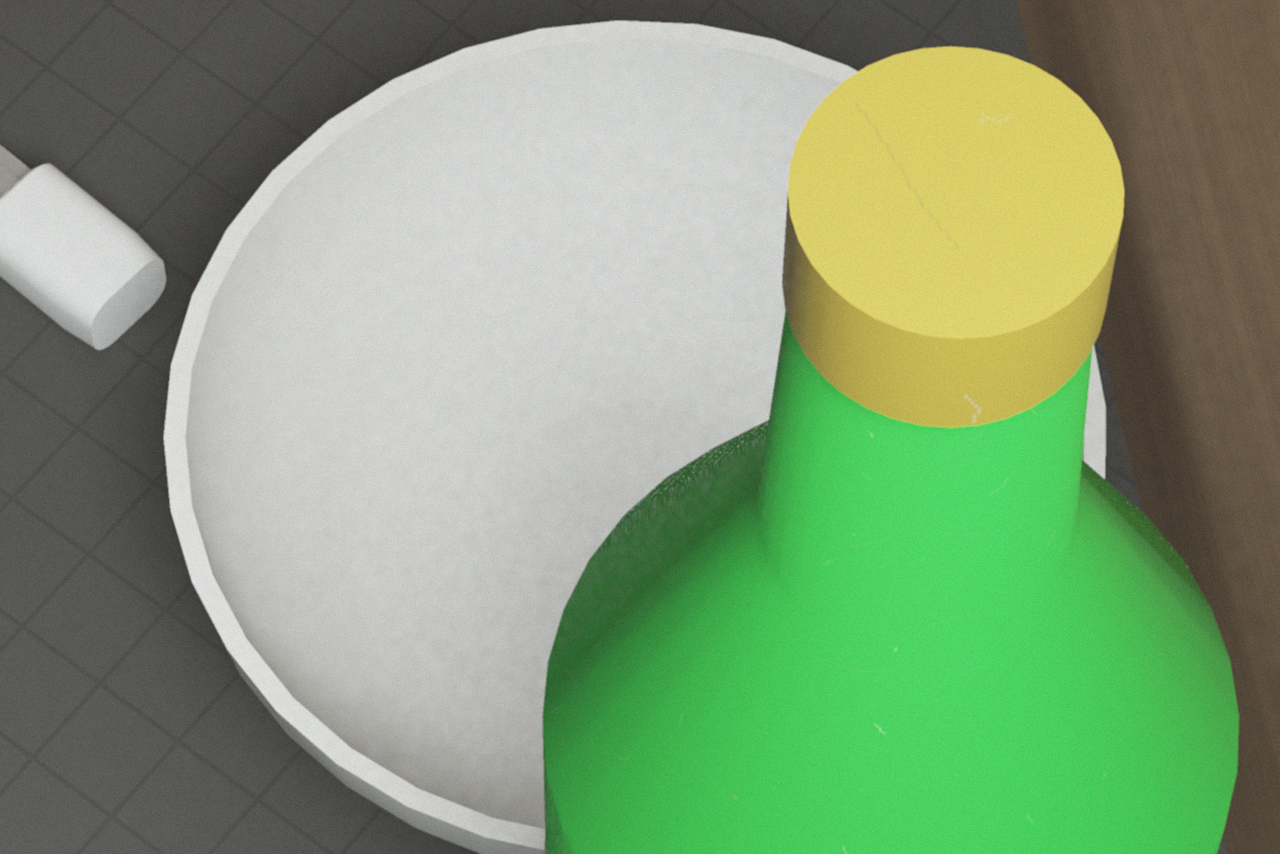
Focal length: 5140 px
dist the spot at pixel 41,93 to the spot at pixel 606,766 (centimetres)	29.6
Euclidean the spot at pixel 41,41–the spot at pixel 808,391 (centimetres)	36.2
lens-to-spot at pixel 41,41 distance (centimetres)	81.6
the spot at pixel 41,93 distance from viewpoint (centimetres)	81.2
farther target (the spot at pixel 606,766, the spot at pixel 685,244)	spot at pixel 685,244
the spot at pixel 808,391 z-depth (centimetres)	47.6
